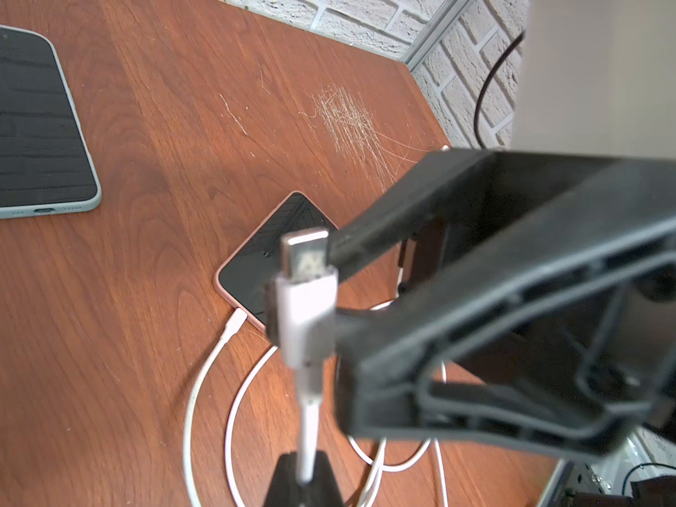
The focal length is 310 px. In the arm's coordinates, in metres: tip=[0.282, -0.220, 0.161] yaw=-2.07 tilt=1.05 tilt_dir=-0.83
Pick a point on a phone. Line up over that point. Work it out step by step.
Phone: pixel (22, 160)
Where the gripper would land: (306, 459)
Error right in the image ≈ -0.147 m
Error up in the image ≈ 0.170 m
Image right, in the arm's axes = (cos(yaw), sin(yaw)) = (cos(-2.07), sin(-2.07)) = (-0.479, -0.878)
Image up, in the arm's axes = (-sin(yaw), cos(yaw)) = (0.878, -0.479)
Move = error right · image right + error up · image up = -0.147 · (-0.479, -0.878) + 0.170 · (0.878, -0.479) = (0.220, 0.048) m
Target = tip + move = (0.282, -0.220) + (0.220, 0.048) = (0.502, -0.172) m
Length of the move = √(0.220² + 0.048²) = 0.225 m
Lined up before moving (within 0.02 m)? 0.225 ≥ 0.02, so no
